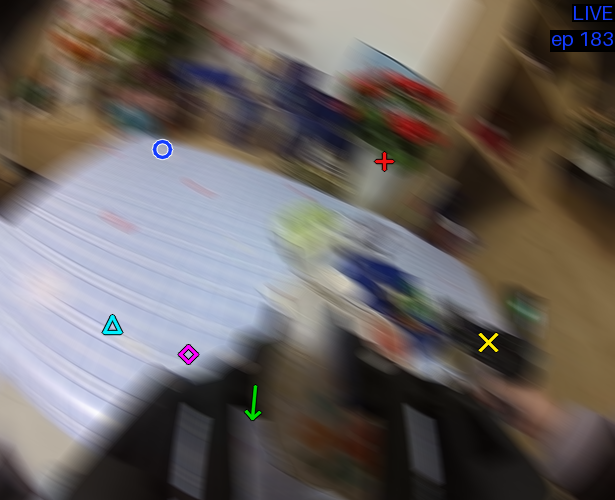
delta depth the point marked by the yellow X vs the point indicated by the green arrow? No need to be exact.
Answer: 6 centimetres.
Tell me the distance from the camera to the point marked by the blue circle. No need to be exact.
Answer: 43 centimetres.
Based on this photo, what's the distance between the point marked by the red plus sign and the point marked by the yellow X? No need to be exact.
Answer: 48 centimetres.
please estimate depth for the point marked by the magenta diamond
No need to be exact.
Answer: 18 centimetres.
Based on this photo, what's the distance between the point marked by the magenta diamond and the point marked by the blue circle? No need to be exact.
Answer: 47 centimetres.
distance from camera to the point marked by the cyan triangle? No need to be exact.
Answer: 16 centimetres.
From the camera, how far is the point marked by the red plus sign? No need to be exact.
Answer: 54 centimetres.
